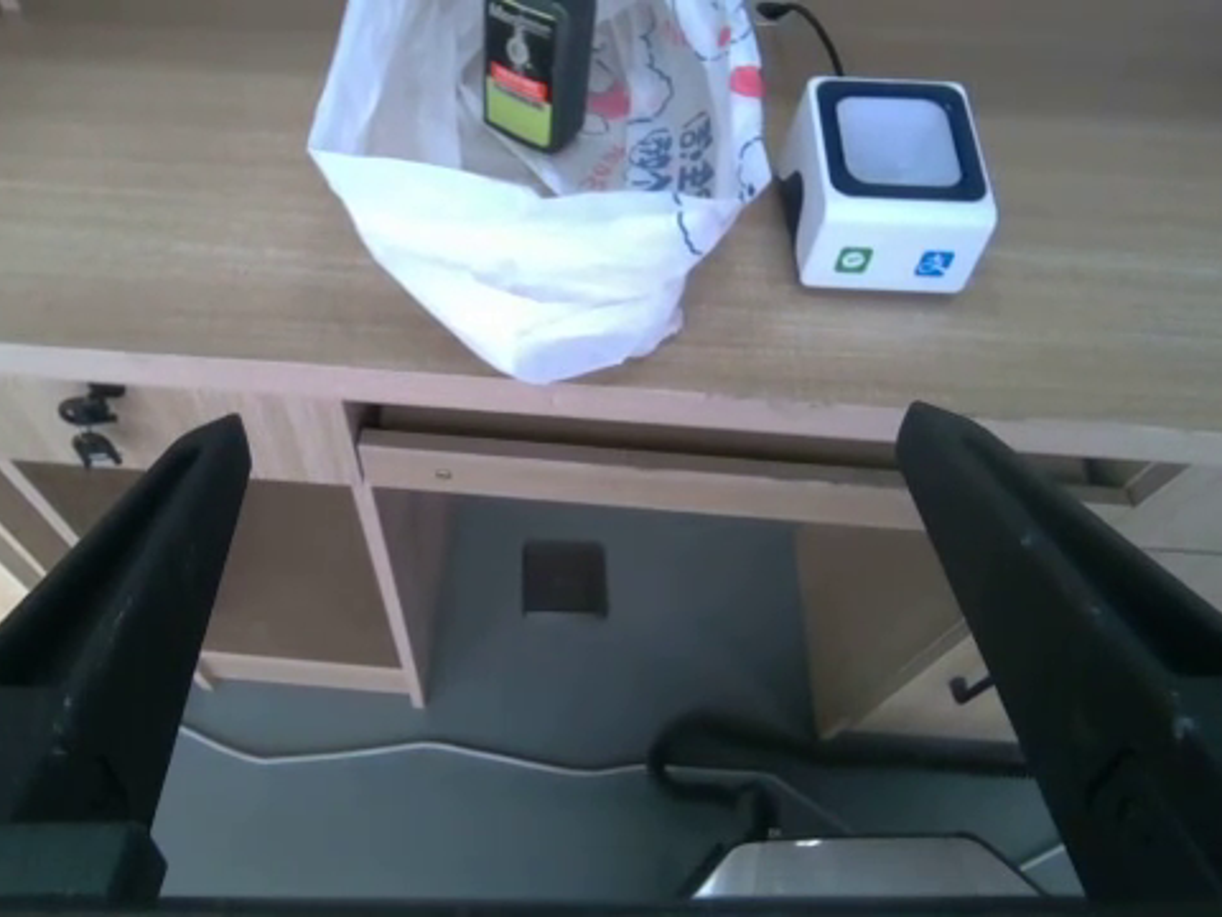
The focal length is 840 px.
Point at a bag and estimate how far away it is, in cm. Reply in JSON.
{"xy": [546, 245], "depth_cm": 41.3}
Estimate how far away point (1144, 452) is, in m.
0.458
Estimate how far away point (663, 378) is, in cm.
45.2
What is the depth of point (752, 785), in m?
1.028
